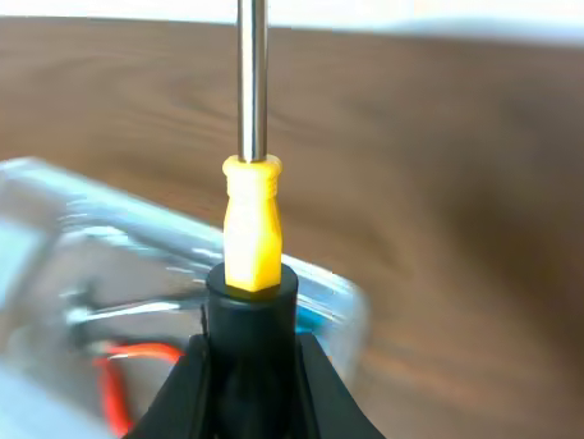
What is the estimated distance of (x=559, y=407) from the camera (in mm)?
309

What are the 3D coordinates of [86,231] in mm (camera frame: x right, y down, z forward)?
(-210, 12, 403)

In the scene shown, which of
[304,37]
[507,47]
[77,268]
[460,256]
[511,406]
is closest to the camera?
[511,406]

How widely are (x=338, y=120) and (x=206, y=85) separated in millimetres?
154

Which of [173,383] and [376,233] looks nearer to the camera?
[173,383]

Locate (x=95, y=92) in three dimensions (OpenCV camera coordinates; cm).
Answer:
(-23.5, -15.1, 47.0)

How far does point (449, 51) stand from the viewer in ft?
1.406

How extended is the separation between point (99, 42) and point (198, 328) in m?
0.386

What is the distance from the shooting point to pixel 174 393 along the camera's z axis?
0.209 ft

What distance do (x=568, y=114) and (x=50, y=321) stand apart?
0.508 meters

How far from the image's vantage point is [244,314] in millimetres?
74

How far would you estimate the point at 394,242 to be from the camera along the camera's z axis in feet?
1.197

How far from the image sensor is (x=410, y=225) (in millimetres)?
368

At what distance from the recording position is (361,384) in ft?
1.071

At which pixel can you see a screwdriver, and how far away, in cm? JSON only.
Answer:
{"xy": [251, 224], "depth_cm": 7.4}

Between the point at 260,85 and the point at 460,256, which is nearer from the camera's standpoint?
the point at 260,85

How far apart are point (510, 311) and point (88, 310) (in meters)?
0.359

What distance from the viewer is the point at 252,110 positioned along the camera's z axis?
0.072m
